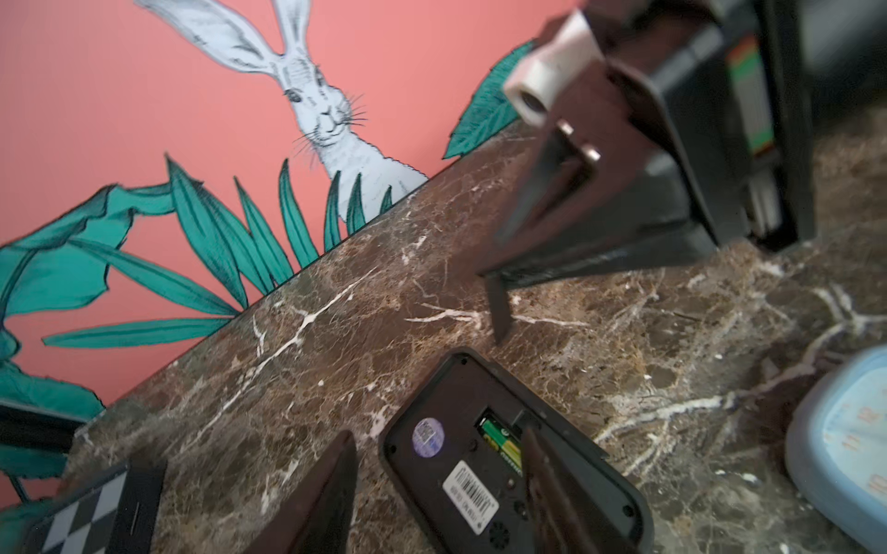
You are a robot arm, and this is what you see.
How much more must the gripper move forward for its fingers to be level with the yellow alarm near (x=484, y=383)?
101 millimeters
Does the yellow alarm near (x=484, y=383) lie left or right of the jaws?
right
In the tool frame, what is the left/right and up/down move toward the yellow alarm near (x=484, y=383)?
right: 35 millimeters, down: 81 millimeters
